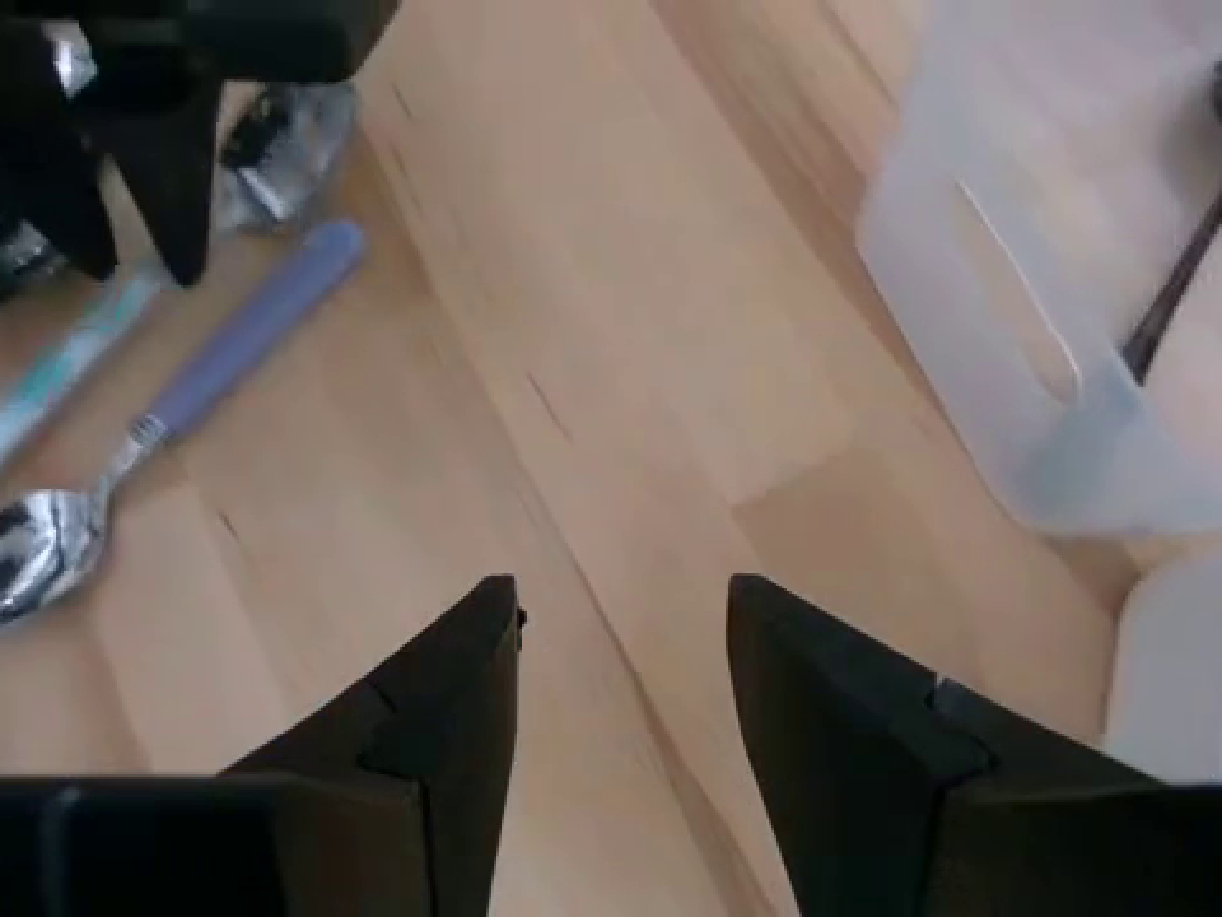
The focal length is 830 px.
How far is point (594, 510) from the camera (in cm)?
24.5
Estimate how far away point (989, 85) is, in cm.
27.1
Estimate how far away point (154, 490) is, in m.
0.252
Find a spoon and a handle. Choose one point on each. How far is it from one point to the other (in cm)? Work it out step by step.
Spoon: at (11, 569), depth ≈ 23.6 cm
Handle: at (327, 255), depth ≈ 26.4 cm
Difference in the image plane ≈ 12.8 cm
Depth difference = 26.4 - 23.6 = 2.8 cm
Straight-line distance = √(difference in the image plane² + depth difference²) = √(12.8² + 2.8²) = 13.1 cm
